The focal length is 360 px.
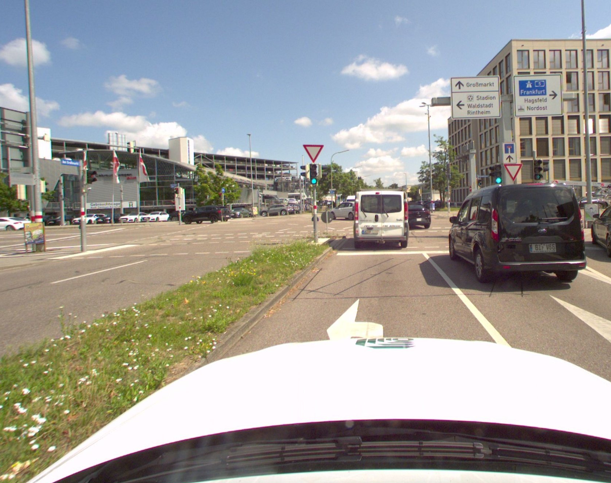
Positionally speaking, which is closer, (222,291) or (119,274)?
(222,291)

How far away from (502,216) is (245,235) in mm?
16067

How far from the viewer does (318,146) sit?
46.0ft

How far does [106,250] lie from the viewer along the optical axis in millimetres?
16030

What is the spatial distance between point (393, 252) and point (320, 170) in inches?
1871

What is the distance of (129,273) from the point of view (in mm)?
9664

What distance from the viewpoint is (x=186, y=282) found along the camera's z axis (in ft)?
23.1

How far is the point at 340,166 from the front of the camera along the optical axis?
183ft

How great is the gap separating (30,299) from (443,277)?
7.44m

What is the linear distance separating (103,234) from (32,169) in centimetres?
1069

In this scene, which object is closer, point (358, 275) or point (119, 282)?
point (358, 275)

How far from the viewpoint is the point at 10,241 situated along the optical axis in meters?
26.8

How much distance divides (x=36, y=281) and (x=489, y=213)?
9.74m

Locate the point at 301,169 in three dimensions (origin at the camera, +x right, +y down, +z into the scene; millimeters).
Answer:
(-60, -2834, 14343)

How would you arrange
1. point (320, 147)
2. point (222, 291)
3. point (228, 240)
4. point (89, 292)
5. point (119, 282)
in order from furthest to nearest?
point (228, 240) > point (320, 147) > point (119, 282) > point (89, 292) > point (222, 291)

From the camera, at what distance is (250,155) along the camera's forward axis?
44969 millimetres

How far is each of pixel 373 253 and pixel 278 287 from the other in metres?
5.05

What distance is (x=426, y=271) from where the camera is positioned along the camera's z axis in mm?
7490

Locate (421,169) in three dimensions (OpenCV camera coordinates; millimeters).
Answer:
(18718, -11368, 53908)

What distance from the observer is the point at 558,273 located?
19.5 feet

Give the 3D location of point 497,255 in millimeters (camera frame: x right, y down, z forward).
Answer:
(3174, 251, 5400)

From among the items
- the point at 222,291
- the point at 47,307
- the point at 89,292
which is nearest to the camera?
the point at 222,291
